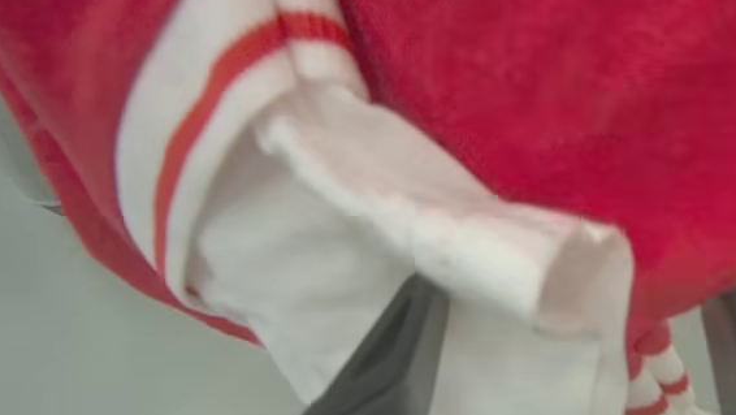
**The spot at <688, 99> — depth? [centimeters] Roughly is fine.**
Roughly 8 cm.

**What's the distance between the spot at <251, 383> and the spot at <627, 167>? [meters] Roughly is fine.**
About 0.74 m apart.

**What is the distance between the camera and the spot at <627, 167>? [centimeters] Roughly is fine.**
It's roughly 9 cm from the lens.

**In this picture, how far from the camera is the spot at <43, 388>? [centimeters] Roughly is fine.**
I'd say 86 cm.

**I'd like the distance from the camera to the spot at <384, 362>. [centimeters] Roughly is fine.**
About 9 cm.

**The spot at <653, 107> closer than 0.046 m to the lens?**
no

